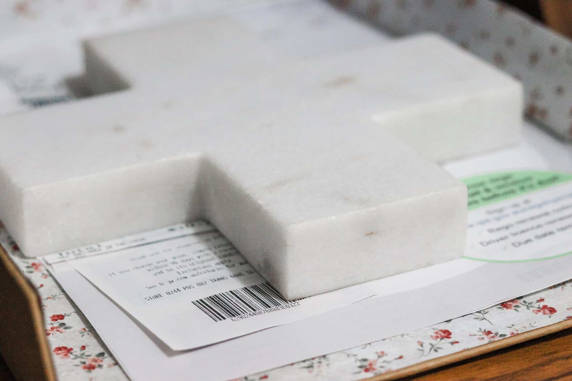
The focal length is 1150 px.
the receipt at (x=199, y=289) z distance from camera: 41.1 centimeters
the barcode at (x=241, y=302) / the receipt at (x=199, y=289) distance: 1.7 centimeters
